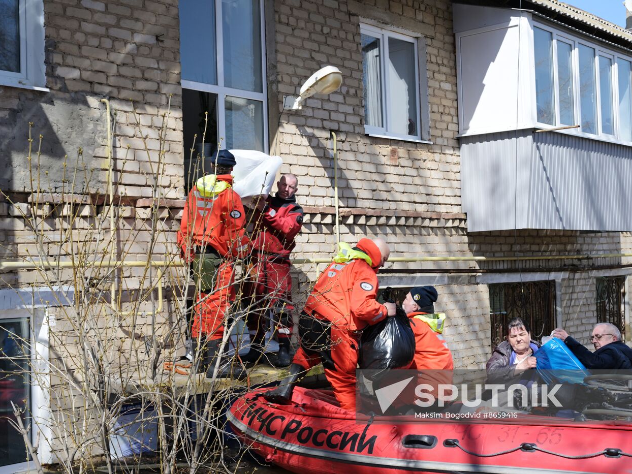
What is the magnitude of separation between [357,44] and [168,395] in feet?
18.7

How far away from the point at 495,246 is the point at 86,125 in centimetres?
611

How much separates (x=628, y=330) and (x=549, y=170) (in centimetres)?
495

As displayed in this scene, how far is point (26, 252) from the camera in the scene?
5889mm

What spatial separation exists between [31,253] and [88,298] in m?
1.09

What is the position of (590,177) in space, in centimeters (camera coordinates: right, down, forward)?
(387, -85, 1035)

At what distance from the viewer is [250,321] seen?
6943 mm

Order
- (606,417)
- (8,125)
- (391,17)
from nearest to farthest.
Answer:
(606,417), (8,125), (391,17)

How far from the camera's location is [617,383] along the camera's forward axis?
5.13 m

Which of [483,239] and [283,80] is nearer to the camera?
[283,80]

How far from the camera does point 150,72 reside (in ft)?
22.3

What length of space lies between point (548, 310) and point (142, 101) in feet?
23.8

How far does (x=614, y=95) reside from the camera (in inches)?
429

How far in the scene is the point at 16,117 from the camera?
19.6ft

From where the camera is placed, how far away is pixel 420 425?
535cm

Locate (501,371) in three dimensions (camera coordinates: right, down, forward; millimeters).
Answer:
(1525, 1102, 6034)

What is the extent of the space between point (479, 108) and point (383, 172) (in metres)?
1.79

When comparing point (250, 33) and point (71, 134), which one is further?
point (250, 33)

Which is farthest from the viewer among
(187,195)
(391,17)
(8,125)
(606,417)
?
(391,17)

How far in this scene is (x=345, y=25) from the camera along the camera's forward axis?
869cm

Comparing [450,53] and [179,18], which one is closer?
[179,18]

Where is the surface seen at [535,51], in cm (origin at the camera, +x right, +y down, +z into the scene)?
(284, -240, 949)

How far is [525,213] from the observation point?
940 cm
